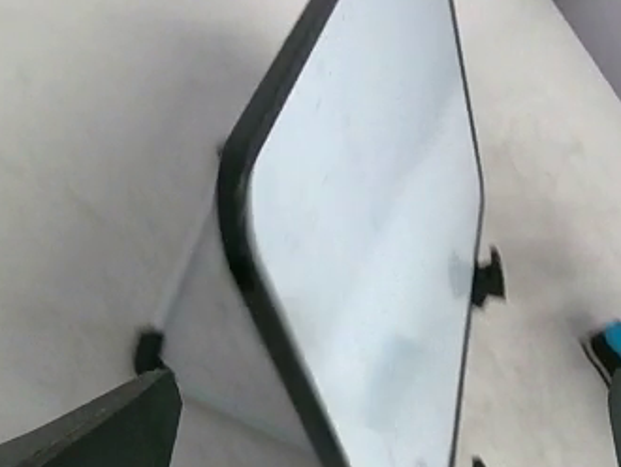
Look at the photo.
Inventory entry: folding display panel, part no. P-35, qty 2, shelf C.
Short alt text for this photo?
A tilted whiteboard with a black frame sits on a pale surface.
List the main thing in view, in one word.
Whiteboard
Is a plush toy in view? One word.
No
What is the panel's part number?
The panel's part number is P-35.
I want the one farther from the camera, the whiteboard at (367, 217) or the surface at (239, 189).
The whiteboard at (367, 217)
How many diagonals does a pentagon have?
A pentagon has five diagonals.
need distance the surface at (249, 277) to the whiteboard at (367, 217)
8.0cm
